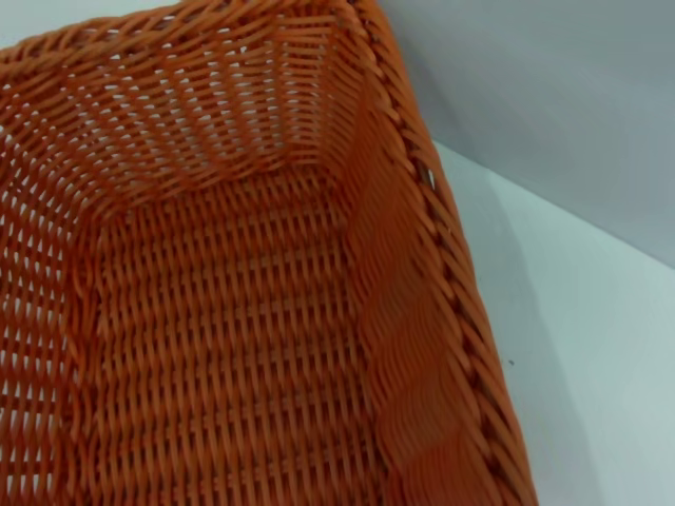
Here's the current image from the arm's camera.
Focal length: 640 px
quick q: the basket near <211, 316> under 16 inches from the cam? yes
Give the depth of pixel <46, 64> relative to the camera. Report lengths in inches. 10.3 inches
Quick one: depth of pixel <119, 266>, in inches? 12.5 inches
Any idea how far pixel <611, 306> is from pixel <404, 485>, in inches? 4.7 inches
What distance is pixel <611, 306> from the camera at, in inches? 11.2 inches
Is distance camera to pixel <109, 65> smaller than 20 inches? yes
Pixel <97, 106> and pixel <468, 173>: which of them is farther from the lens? pixel <468, 173>
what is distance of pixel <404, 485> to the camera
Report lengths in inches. 9.8 inches
